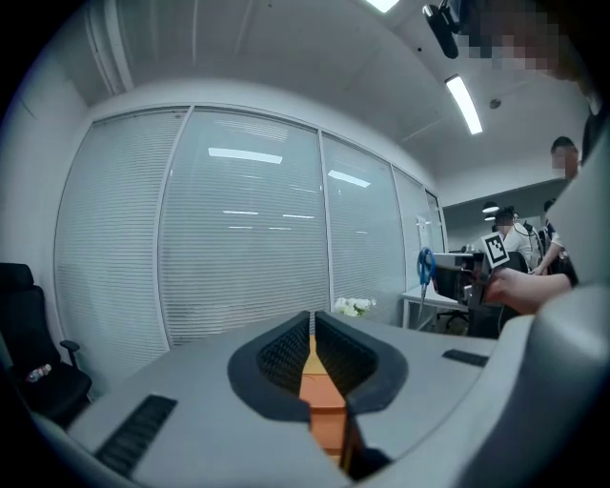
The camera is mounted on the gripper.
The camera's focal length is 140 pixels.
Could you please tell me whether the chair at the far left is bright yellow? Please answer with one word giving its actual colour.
Black

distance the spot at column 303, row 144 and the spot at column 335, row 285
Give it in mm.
1170

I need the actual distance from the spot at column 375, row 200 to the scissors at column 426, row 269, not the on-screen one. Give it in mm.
1298

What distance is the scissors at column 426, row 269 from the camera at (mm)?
248

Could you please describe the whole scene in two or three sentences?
A wide, fisheye view looks out over a grey gripper with black textured jaws and an orange part between them. Behind it is a row of framed glass panels with horizontal blinds, with a black chair on the left. On the right, several people are near a white table, and a pair of blue-handled scissors can be seen, with bright ceiling lights overhead.

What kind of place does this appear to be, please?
It appears to be an indoor office or workspace with glass partitions.

